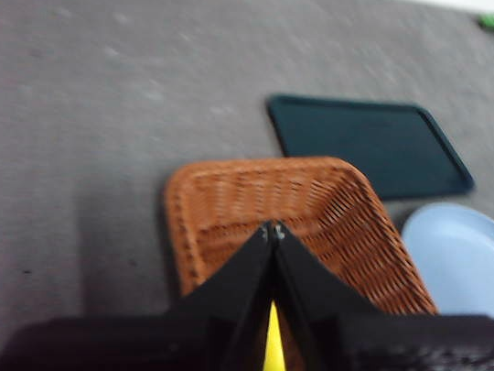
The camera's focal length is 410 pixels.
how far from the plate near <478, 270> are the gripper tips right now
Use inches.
16.7 in
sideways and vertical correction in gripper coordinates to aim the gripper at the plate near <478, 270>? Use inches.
right by 9.1 in, down by 8.6 in
